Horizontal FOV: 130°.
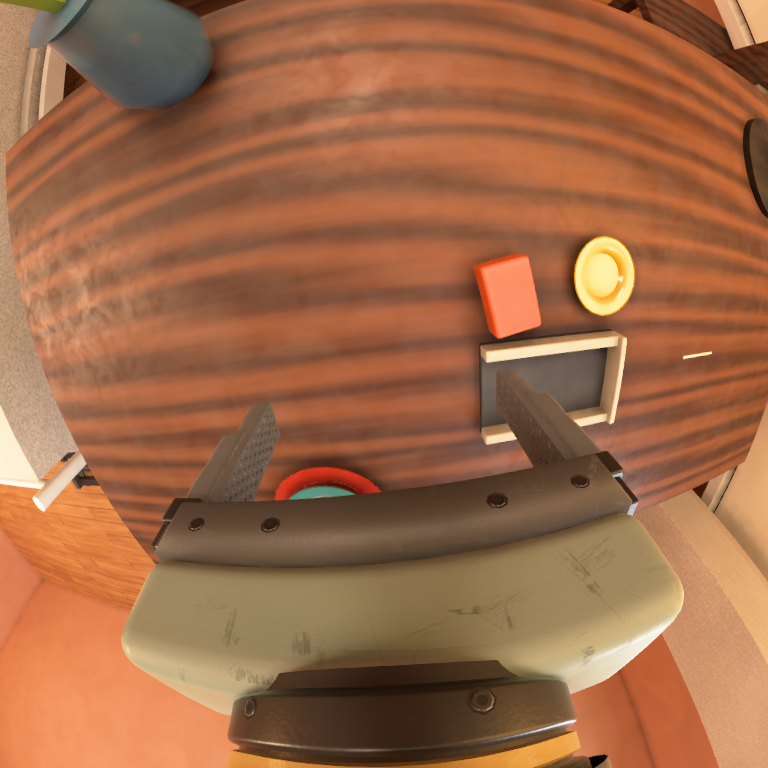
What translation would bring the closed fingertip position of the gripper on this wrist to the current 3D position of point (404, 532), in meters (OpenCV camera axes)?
(0.004, 0.020, -0.100)

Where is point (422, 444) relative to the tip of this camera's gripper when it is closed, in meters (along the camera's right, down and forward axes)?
(0.045, 0.061, 0.227)

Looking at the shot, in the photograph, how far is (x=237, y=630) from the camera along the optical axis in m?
0.044

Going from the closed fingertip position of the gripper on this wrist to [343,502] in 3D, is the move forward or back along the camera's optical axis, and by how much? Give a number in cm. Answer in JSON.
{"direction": "back", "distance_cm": 9.0}

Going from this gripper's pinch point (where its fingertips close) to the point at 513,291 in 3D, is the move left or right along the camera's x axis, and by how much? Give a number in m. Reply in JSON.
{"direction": "right", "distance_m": 0.120}

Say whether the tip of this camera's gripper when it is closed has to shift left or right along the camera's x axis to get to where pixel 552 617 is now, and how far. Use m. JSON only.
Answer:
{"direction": "right", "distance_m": 0.026}

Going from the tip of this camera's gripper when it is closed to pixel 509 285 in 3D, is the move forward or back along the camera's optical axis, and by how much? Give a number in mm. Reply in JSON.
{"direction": "forward", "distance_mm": 124}

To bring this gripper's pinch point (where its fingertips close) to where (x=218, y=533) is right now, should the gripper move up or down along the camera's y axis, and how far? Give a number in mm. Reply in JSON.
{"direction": "down", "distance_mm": 25}

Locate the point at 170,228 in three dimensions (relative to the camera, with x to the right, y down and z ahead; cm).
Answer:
(-22.2, -16.1, 27.8)

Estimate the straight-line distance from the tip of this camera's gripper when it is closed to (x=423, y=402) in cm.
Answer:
20.8

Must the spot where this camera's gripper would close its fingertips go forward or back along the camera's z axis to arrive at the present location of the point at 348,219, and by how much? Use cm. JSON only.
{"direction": "forward", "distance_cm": 12.3}

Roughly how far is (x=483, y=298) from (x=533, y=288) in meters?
0.050

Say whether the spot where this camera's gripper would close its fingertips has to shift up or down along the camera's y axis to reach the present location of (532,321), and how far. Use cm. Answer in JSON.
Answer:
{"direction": "up", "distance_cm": 7.0}

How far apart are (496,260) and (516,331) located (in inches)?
2.78

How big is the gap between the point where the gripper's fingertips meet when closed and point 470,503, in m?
0.099

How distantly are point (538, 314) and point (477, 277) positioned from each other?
6.9 centimetres

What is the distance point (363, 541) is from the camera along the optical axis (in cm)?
6.3

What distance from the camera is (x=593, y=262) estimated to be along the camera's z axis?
29.8cm

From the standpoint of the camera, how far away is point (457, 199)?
280 millimetres

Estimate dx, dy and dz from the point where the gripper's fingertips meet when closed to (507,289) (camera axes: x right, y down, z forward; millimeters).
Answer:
(113, -97, 126)
